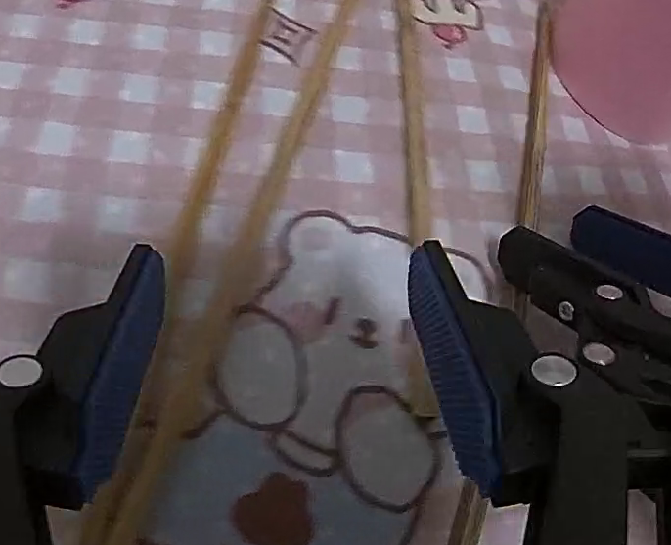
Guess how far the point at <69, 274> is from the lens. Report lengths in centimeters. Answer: 15.7 centimeters.
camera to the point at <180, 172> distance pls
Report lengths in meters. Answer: 0.178 meters.
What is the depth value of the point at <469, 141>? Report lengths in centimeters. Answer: 21.2 centimeters.
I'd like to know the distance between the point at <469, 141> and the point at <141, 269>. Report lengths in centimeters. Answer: 14.1 centimeters.
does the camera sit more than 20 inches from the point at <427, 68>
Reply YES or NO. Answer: NO.
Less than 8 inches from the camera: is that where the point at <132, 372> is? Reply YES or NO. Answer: YES.
